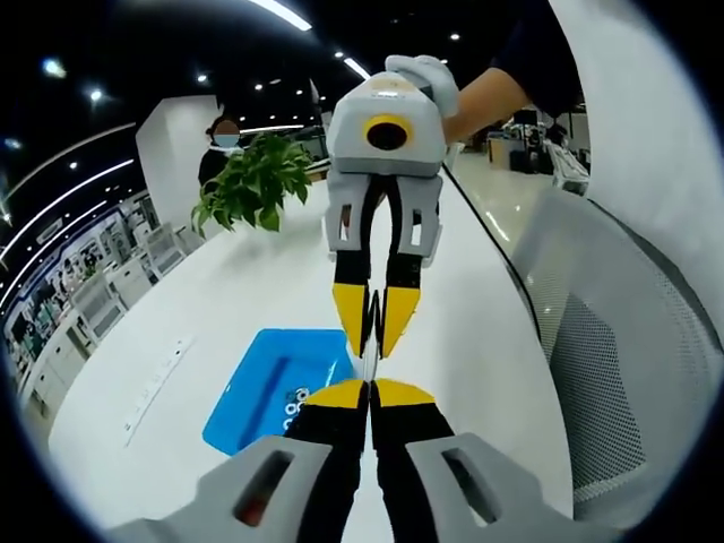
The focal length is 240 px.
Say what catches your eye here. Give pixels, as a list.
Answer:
- tweezers (370, 356)

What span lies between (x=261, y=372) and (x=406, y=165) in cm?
27.6

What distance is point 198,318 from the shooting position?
0.431 metres

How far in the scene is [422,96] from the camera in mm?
101

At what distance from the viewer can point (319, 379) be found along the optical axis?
26.0 centimetres

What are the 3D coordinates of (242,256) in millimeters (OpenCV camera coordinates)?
(-400, -50, 693)

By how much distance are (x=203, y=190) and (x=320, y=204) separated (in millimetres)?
542

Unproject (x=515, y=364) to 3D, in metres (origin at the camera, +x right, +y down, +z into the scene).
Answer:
(0.166, 0.104, 0.216)

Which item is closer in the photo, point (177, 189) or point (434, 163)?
point (434, 163)

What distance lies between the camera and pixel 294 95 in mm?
3829

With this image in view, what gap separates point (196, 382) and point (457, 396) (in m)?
0.369

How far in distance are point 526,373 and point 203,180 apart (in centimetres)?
179.0

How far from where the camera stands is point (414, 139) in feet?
0.395

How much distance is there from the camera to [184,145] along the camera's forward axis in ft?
7.125

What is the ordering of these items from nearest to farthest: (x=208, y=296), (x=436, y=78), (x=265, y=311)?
1. (x=436, y=78)
2. (x=265, y=311)
3. (x=208, y=296)

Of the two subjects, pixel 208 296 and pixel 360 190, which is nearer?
pixel 360 190

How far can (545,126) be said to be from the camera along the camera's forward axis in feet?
10.910

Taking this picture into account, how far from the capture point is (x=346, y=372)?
0.251 metres
